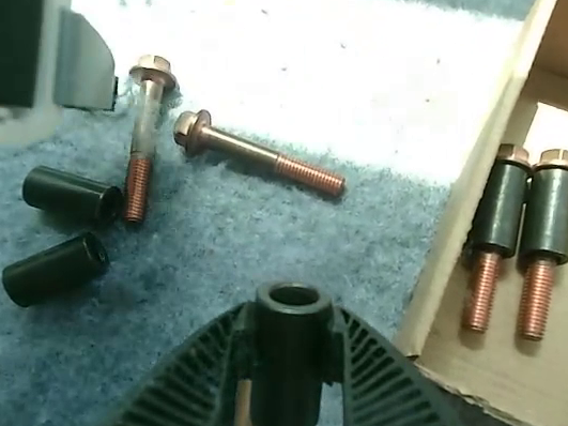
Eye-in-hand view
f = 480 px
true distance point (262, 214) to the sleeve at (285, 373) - 100 mm
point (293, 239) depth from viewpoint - 200 mm
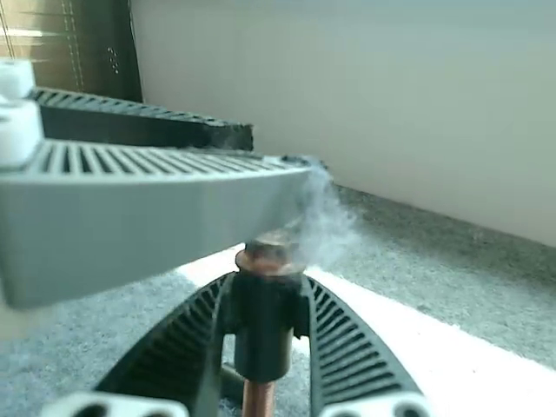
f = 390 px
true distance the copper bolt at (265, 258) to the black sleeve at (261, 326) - 21 mm
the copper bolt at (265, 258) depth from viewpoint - 108 mm
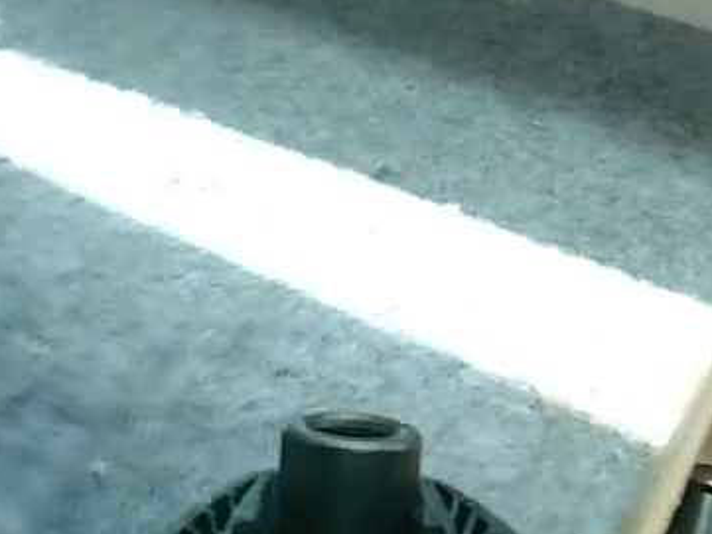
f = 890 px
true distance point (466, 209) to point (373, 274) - 49 mm
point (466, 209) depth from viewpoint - 323 mm
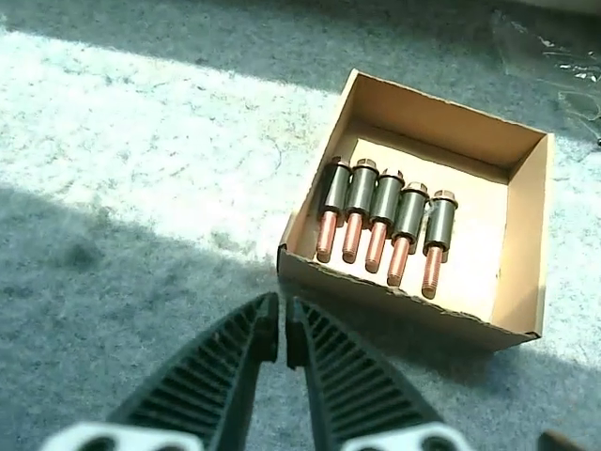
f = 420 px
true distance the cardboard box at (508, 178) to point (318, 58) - 192 mm
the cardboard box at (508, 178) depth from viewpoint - 340 mm
